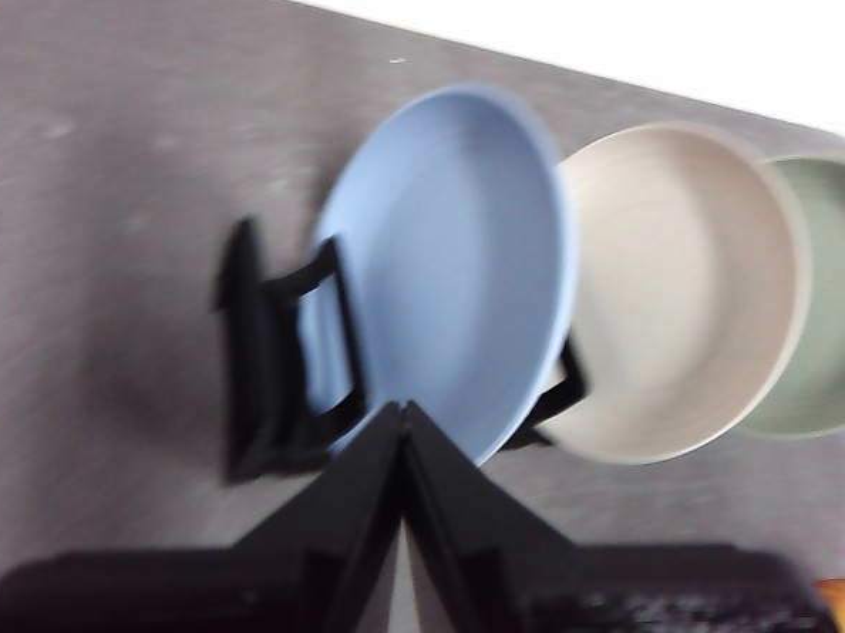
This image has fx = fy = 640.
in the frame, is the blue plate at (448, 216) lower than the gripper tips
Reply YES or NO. NO.
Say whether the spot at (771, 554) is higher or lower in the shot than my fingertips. In the shot, the spot at (771, 554) appears lower than the fingertips.
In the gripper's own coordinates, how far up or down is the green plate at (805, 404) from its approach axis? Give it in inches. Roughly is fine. Shift 6 in down.
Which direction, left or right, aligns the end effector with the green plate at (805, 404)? I'd say right.
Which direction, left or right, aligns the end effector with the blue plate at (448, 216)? I'd say right.
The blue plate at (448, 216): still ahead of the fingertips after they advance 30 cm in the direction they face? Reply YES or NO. NO
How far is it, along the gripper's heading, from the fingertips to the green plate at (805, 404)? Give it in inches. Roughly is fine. 11 in in the pointing direction.
